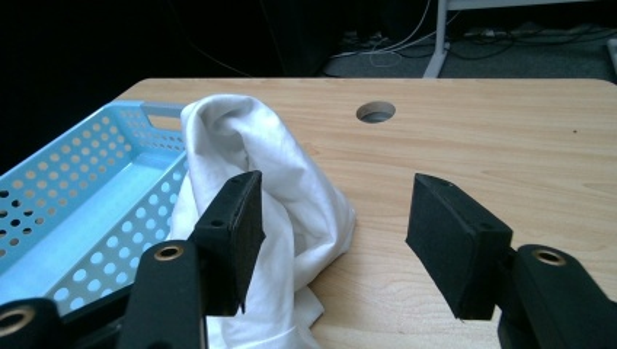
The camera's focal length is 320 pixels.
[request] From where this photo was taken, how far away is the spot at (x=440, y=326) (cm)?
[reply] Around 21.3 centimeters.
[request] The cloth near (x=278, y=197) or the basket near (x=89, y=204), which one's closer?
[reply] The cloth.
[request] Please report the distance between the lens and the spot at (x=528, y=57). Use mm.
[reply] Around 1558 millimeters.
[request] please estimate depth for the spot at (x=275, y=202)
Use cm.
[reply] Around 22.5 centimeters.
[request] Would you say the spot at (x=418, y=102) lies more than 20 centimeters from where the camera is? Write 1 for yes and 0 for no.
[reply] 1
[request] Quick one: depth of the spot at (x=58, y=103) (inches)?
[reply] Around 42.6 inches.
